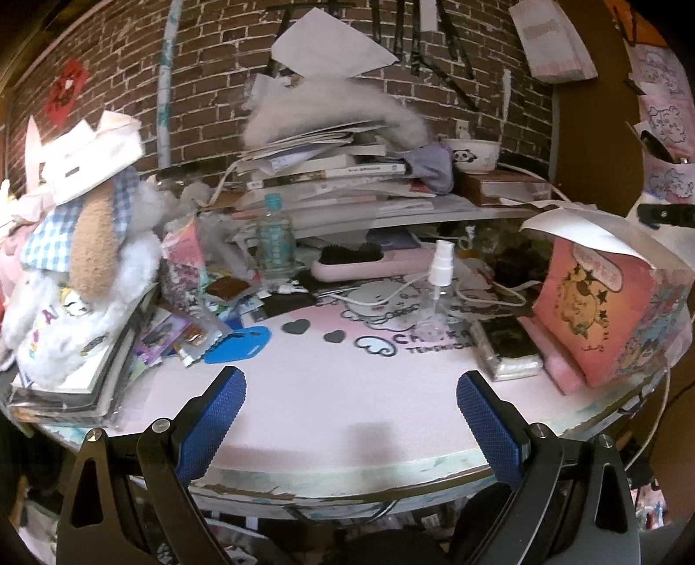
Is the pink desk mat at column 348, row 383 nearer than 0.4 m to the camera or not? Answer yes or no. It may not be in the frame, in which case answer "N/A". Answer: yes
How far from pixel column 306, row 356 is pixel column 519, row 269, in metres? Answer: 0.308
